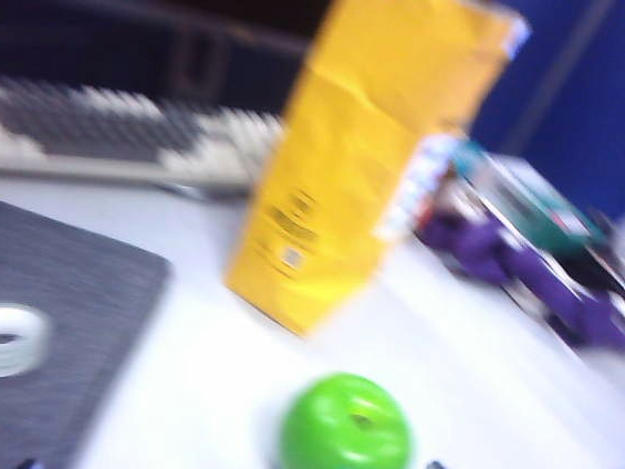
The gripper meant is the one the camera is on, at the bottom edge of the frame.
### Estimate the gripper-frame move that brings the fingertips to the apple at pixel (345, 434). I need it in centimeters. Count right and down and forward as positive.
(4.3, 13.1, 13.0)

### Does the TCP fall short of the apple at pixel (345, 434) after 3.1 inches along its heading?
yep

